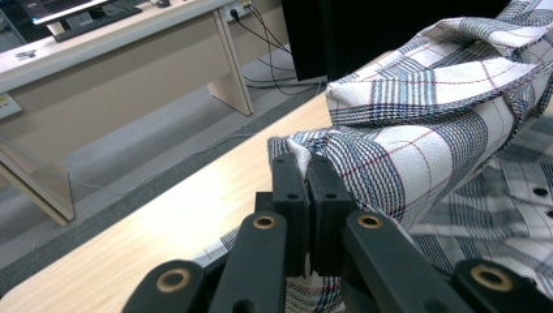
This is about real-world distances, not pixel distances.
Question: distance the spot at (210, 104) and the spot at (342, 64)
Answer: 1.045 metres.

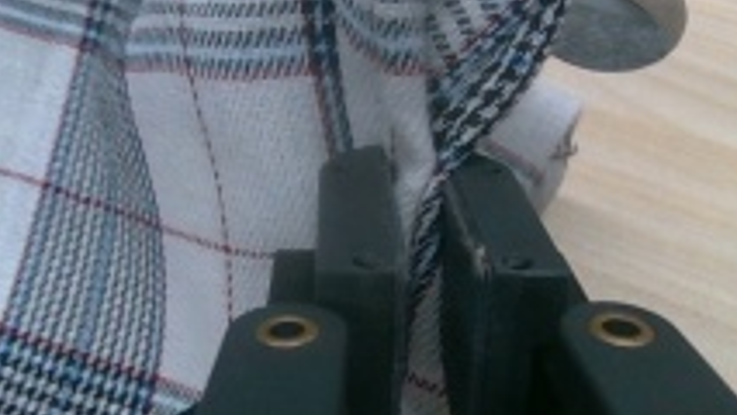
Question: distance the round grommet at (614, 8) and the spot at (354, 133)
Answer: 0.172 metres.

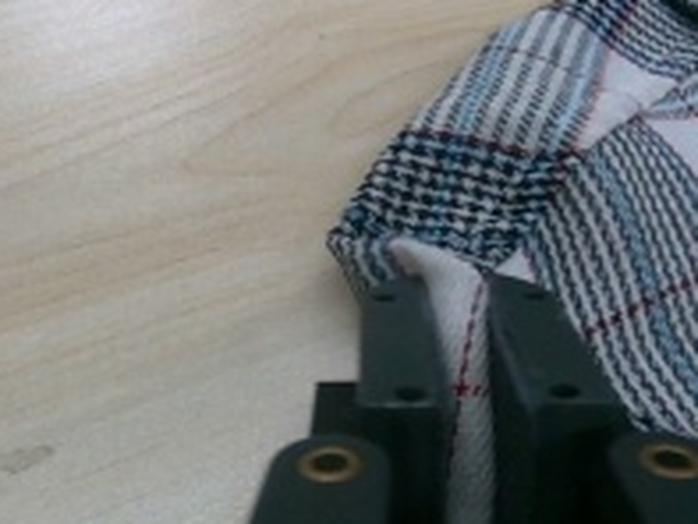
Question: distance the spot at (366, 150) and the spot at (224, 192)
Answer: 0.025 metres.

